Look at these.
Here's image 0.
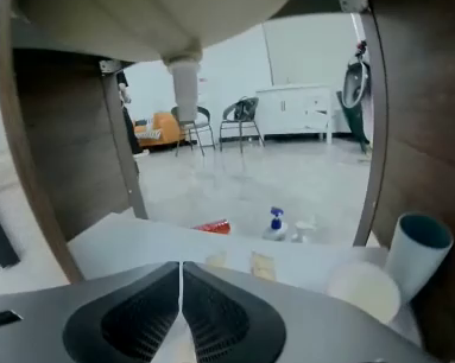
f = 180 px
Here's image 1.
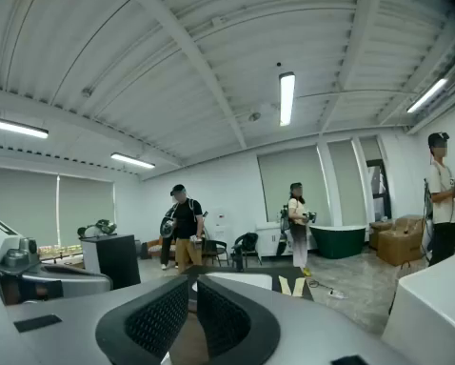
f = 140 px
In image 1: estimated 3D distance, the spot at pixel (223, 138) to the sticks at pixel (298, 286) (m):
3.28
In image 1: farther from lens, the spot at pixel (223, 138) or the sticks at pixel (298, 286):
spot at pixel (223, 138)
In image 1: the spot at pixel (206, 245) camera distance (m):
2.65
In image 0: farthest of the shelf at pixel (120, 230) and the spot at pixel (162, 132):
spot at pixel (162, 132)
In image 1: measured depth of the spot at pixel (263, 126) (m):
3.20
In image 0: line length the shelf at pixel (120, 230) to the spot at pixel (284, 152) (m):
1.95
